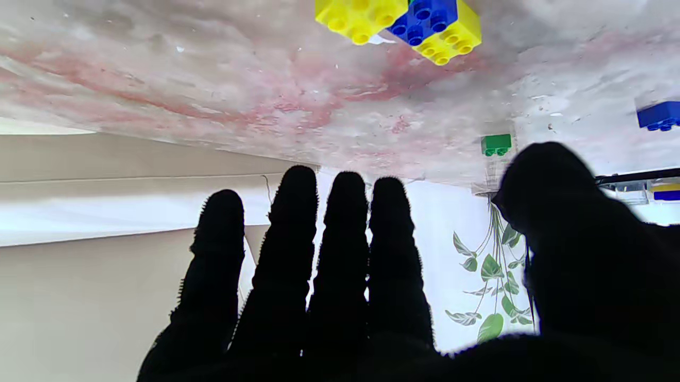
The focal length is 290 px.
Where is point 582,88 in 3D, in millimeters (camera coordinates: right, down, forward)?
(248, -100, 282)

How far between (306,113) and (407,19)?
19.3cm

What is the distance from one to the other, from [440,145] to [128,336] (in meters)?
0.518

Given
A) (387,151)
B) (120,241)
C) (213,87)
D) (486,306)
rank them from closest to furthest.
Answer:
1. (213,87)
2. (120,241)
3. (387,151)
4. (486,306)

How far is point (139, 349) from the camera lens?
0.380 meters

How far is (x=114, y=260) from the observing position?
380 millimetres

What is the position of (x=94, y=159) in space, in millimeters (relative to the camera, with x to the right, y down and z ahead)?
(-320, -42, 390)

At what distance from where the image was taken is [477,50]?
0.227 m

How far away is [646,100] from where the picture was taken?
0.993 feet

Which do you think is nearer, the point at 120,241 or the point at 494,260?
the point at 120,241

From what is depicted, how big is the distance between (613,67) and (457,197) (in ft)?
2.095

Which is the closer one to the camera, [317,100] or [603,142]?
[317,100]

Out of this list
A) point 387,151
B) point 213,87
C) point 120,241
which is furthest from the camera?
point 387,151

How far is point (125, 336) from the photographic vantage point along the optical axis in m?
0.372

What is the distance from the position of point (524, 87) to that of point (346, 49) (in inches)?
7.38

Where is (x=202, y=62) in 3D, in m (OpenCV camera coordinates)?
(-0.108, -0.107, 0.244)

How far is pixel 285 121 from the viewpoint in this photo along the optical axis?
374mm

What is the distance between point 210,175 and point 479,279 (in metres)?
0.796

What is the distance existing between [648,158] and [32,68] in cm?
89.8

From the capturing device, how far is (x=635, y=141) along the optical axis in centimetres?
43.0

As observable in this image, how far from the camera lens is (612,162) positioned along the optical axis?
0.556 metres

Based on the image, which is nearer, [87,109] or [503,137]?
[87,109]

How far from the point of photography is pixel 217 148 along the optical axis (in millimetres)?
484
